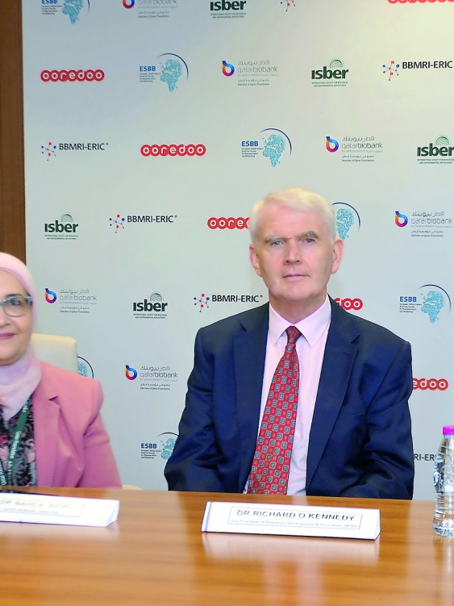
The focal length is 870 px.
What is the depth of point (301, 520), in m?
1.822
